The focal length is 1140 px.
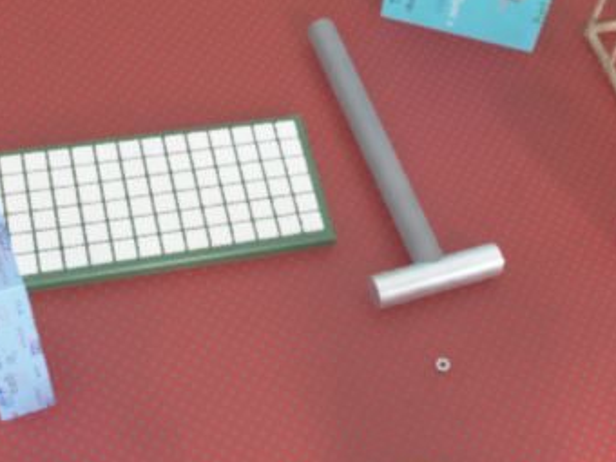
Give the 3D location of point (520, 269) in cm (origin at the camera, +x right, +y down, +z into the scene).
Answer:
(18.1, 3.2, 95.4)

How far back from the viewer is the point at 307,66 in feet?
3.451

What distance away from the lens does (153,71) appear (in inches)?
40.64

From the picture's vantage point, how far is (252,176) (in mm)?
960

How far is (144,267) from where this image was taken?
2.986ft

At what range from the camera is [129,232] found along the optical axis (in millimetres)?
921

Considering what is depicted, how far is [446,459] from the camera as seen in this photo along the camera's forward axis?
856mm

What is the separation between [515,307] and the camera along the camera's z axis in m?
0.934

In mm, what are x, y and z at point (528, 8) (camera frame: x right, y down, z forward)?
(202, -204, 1041)

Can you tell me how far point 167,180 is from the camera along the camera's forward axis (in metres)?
0.951

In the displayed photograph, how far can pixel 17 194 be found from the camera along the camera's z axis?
93.1cm
